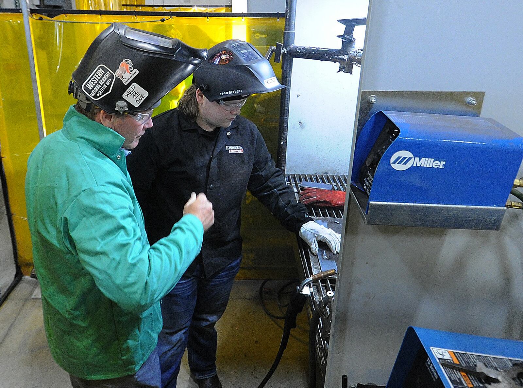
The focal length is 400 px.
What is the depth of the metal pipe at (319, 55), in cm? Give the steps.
Opposite edges: (285, 53), (361, 57)
Actual size ≈ 33.3 cm
Size in the image = √((361 - 285)² + (57 - 53)²) = 76 px
Depth = focal length × actual size / size in the image = 400 × 33.3 / 76 = 175.3 cm
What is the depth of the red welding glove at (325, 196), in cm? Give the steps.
Opposite edges: (299, 195), (345, 200)
Actual size ≈ 23.3 cm
Size in the image = √((345 - 299)² + (200 - 195)²) = 46 px
Depth = focal length × actual size / size in the image = 400 × 23.3 / 46 = 202.6 cm
